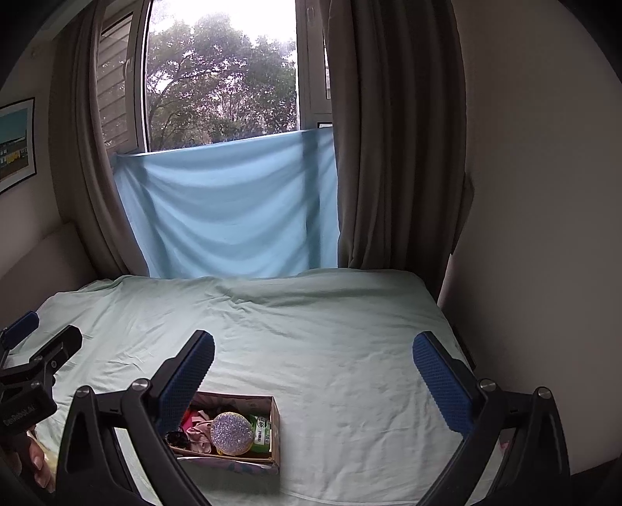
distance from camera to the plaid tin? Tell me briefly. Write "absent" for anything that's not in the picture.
absent
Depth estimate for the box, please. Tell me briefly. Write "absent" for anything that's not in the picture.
Somewhere near 43.7 centimeters.
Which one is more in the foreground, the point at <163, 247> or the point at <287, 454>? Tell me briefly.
That's the point at <287, 454>.
